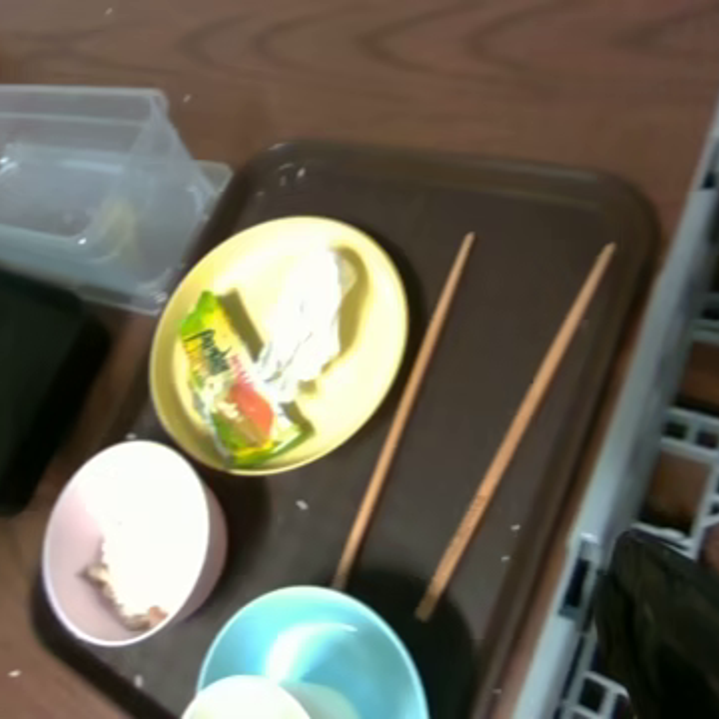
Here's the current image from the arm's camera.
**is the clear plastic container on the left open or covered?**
open, no lid on

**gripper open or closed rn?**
Can't tell, the gripper's jaws aren't clearly visible in this view.

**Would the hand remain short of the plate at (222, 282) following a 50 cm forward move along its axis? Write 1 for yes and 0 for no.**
0

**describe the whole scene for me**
A dark brown tray sits on a wood-look surface, holding a yellow dish with crumpled wrappers, a pink bowl with some scraps in it, a light blue bowl with a pale cup or bowl partly over it, and two wooden chopsticks. A clear plastic container and a black object are to the left, and a grey-white plastic lattice edge runs along the right. The image is a bit blurry and small white crumbs are scattered around.

